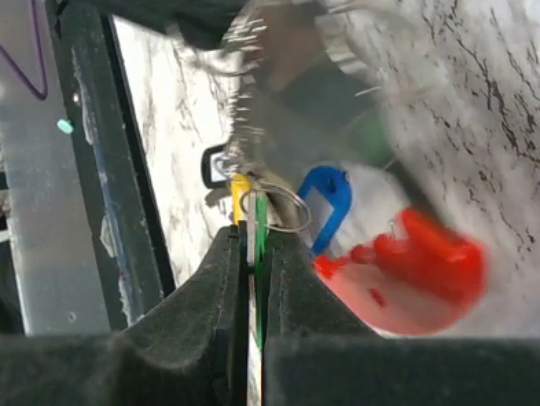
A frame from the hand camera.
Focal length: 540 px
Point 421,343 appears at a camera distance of 0.03 metres.
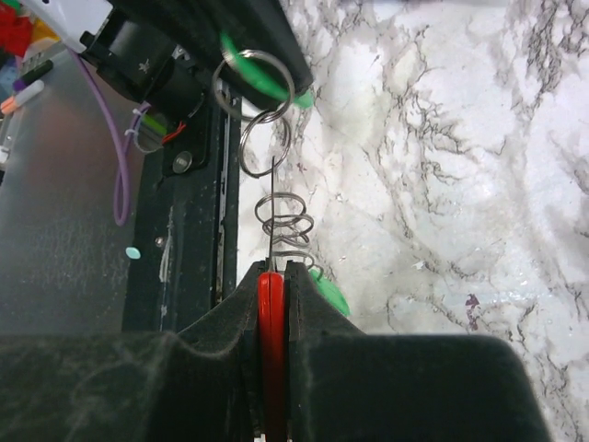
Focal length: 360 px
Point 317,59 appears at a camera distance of 0.41 metres.
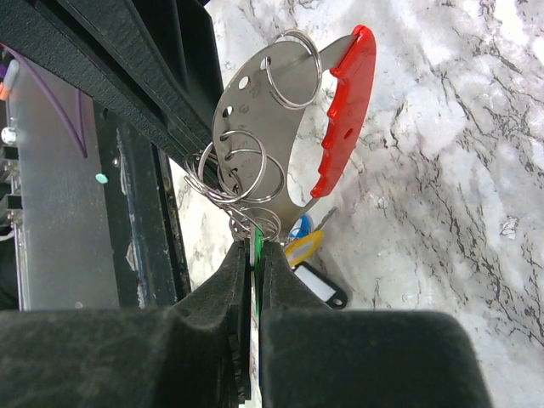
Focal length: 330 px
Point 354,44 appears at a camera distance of 0.12 metres.
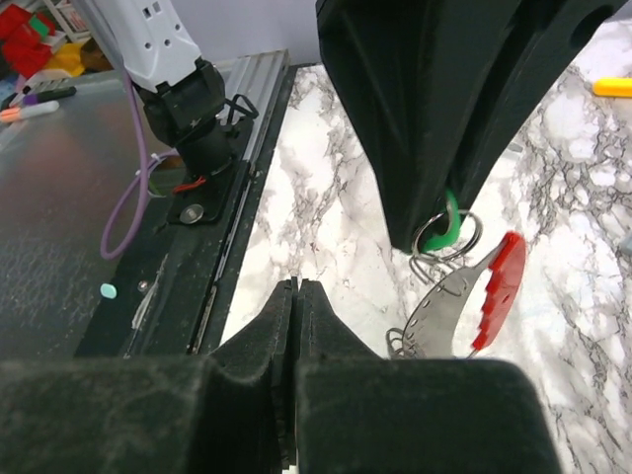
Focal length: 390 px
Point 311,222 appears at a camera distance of 0.42 metres.
